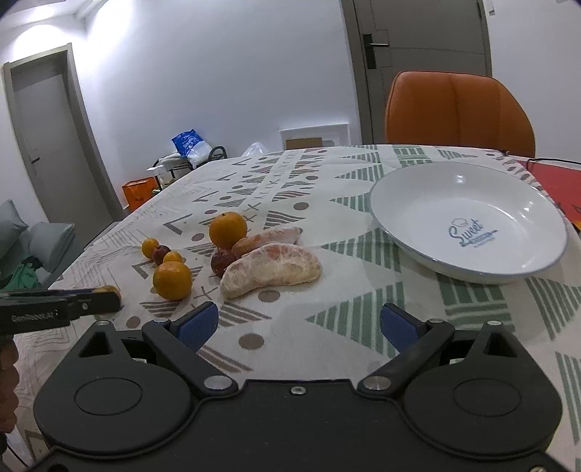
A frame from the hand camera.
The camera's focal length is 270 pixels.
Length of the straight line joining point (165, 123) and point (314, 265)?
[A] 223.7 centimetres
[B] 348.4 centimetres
A

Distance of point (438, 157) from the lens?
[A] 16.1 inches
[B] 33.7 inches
A

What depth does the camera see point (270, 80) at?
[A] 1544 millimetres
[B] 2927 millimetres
A

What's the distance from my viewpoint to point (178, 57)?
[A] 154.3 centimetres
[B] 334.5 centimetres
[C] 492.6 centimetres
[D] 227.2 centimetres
A

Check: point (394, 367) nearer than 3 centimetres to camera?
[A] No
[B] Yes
A

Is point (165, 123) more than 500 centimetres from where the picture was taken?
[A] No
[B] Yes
A

